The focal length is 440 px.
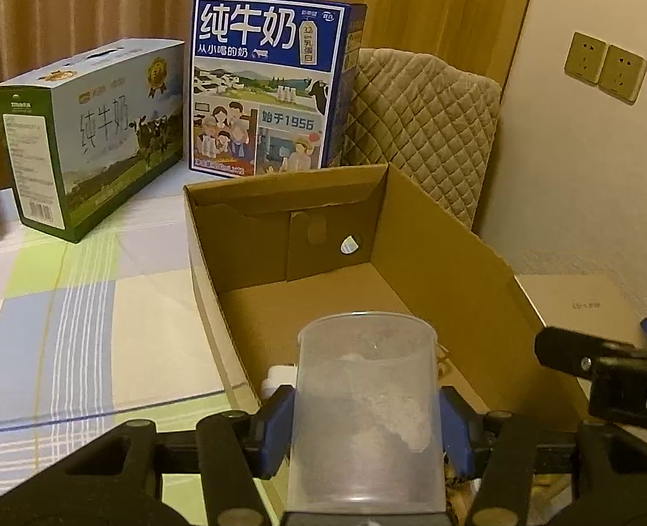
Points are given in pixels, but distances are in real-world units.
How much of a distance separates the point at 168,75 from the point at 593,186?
74.2cm

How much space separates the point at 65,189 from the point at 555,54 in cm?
85.4

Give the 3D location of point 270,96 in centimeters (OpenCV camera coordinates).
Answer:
(-7.4, -22.5, 55.9)

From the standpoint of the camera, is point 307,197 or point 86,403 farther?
point 307,197

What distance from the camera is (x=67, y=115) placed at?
41.2 centimetres

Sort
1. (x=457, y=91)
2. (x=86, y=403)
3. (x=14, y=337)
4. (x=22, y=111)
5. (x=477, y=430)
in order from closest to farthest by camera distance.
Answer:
(x=477, y=430) < (x=86, y=403) < (x=14, y=337) < (x=22, y=111) < (x=457, y=91)

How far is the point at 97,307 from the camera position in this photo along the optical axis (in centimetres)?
41.2

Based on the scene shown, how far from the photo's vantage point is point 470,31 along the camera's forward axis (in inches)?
28.48

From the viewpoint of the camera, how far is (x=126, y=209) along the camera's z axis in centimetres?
56.1

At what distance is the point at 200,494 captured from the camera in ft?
0.909

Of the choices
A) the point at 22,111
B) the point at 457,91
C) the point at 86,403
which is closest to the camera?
the point at 86,403

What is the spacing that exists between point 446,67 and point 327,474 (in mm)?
759

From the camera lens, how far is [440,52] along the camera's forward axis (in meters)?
0.732

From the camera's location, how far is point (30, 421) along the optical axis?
29.6 centimetres

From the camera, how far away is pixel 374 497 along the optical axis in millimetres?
104

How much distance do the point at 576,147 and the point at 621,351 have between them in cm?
73.1

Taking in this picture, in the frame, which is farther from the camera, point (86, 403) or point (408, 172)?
point (408, 172)

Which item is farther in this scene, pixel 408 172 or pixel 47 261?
pixel 408 172

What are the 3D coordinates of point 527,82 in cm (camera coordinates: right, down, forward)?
(41.3, -38.3, 78.1)

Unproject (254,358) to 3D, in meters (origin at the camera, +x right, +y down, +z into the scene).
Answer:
(-0.064, 0.085, 0.384)

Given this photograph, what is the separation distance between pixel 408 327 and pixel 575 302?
11.7 centimetres

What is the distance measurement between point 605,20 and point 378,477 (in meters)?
0.838

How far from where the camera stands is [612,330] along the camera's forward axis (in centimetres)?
19.5
